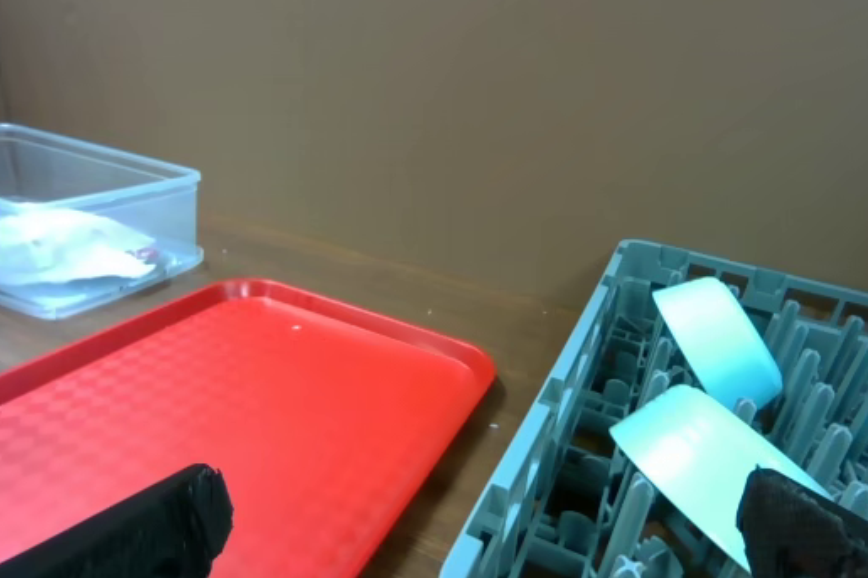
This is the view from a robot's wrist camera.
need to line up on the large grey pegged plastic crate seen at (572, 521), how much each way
right: 0.051 metres; down: 0.177 metres

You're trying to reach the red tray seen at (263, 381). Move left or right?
left

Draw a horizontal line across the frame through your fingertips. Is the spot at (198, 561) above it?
no

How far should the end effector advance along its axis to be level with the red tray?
0.288 metres

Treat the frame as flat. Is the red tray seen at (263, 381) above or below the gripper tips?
above

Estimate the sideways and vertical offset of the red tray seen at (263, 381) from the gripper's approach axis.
left: 0.173 metres; down: 0.169 metres

